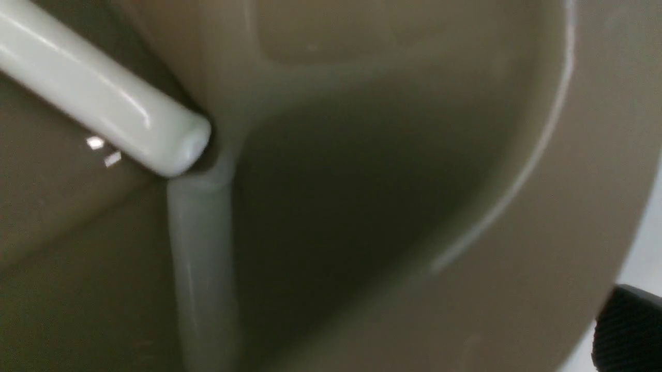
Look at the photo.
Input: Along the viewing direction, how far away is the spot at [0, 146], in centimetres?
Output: 9.8 cm
